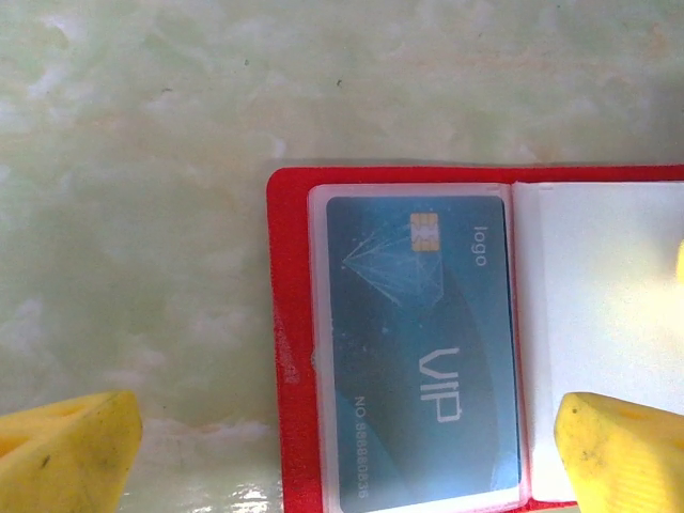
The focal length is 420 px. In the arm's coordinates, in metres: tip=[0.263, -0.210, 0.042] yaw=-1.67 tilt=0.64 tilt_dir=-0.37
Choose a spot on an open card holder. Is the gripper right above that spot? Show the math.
Open card holder: at (283, 321)
Where the gripper would land: (333, 373)
Error right in the picture: about -0.013 m
Error up in the picture: about 0.014 m
Picture right, in the arm's axes = (cos(yaw), sin(yaw)) = (cos(-1.67), sin(-1.67)) = (-0.099, -0.995)
Picture up, in the arm's axes = (-sin(yaw), cos(yaw)) = (0.995, -0.099)
Move = error right * picture right + error up * picture up = -0.013 * (-0.099, -0.995) + 0.014 * (0.995, -0.099) = (0.015, 0.012) m
Target = tip + move = (0.263, -0.210) + (0.015, 0.012) = (0.278, -0.198) m
Length of the move = sqrt(0.015^2 + 0.012^2) = 0.019 m
Lined up (within 0.02 m)? 0.019 < 0.02, so yes
